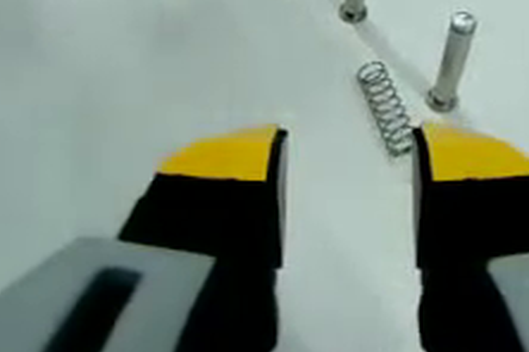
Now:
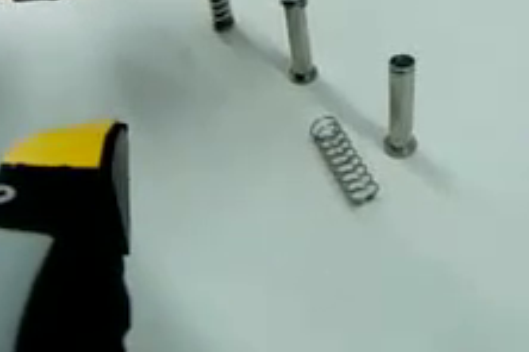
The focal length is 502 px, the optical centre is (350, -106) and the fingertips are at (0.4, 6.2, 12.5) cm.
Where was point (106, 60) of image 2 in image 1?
out of view
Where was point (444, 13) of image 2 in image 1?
out of view
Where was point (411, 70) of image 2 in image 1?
[470, 32]
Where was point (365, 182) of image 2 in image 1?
[405, 133]
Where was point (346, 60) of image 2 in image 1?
[399, 9]
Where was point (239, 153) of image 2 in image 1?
[283, 84]
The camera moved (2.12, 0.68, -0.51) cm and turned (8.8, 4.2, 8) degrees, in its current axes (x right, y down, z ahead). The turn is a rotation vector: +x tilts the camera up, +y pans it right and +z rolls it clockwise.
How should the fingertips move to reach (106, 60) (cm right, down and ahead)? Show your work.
In image 1: out of view, so can't triangulate
Estimated depth ≈ 29.4 cm
Right of the camera ≈ -16.4 cm
Down from the camera ≈ 11.2 cm
Offset = (right, down, depth) - fingertips = (-16.4, 11.2, 29.4) - (0.4, 6.2, 12.5) = (-16.8, 5.0, 16.9) cm
Between the fingers? no
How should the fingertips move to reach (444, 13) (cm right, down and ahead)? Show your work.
In image 1: out of view, so can't triangulate
Estimated depth ≈ 34.2 cm
Right of the camera ≈ 6.6 cm
Down from the camera ≈ 8.4 cm
Offset = (right, down, depth) - fingertips = (6.6, 8.4, 34.2) - (0.4, 6.2, 12.5) = (6.2, 2.2, 21.7) cm
Between the fingers? no
